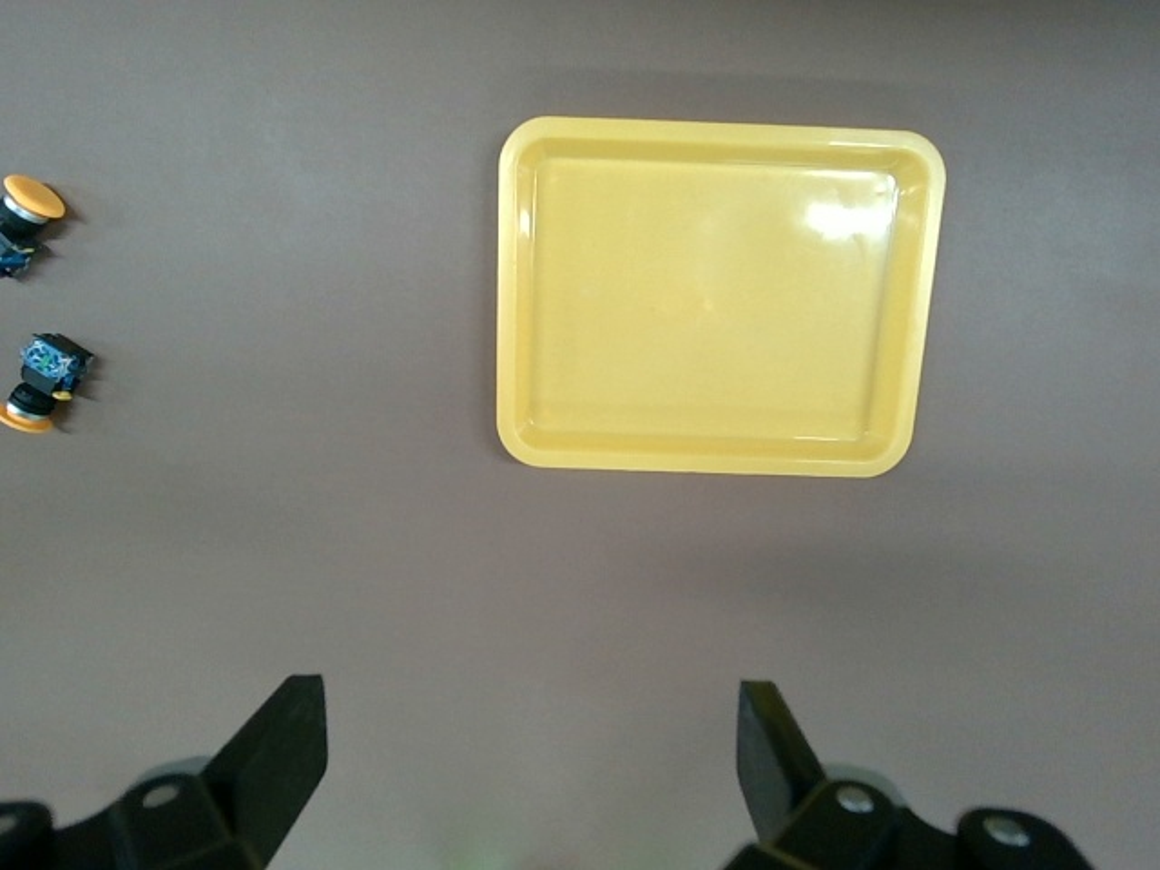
1. Quick one: is the yellow tray under 0.8 meters wide? (yes/no)
yes
